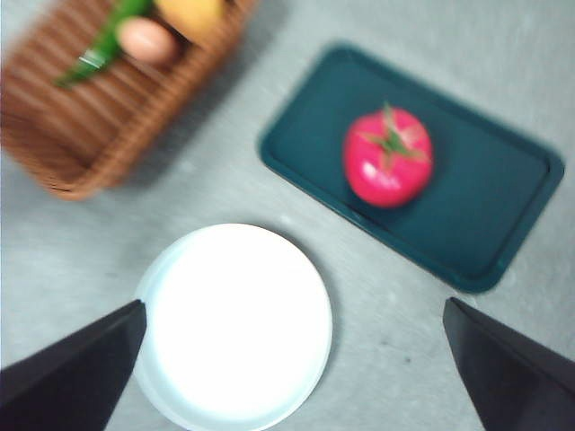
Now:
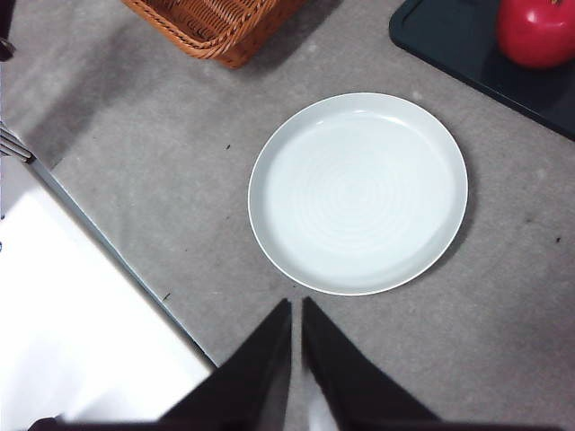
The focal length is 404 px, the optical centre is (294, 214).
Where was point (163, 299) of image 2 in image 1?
out of view
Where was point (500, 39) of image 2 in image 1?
[349, 178]
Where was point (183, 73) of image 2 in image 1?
hidden
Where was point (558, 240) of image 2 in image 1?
[408, 361]
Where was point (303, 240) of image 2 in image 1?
[189, 375]
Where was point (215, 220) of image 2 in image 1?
hidden
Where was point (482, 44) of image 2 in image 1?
[339, 167]
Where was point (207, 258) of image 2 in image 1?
hidden
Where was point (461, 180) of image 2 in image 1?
[324, 312]
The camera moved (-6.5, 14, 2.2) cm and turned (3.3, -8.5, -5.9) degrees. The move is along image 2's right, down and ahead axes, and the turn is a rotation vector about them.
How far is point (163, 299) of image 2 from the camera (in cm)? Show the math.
Same point in image 1: out of view, so can't triangulate
Depth ≈ 37.9 cm
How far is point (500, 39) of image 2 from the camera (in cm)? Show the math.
Same point in image 1: (349, 178)
Lens distortion: small
With the camera's turn undone = (349, 178) rotated by (-3.3, 8.5, 5.9) degrees = (414, 210)
Disparity in y = 210 - 39 = 171 px
Pixels from centre = 210 - 214 = -4 px
Depth = (focal length · move down - pixels from centre · move ahead) / disparity = (404 · 14 - (-4) · 2.2) / 171 = (5656 - (-8.8)) / 171 = 5664.8 / 171 = 33.1 cm
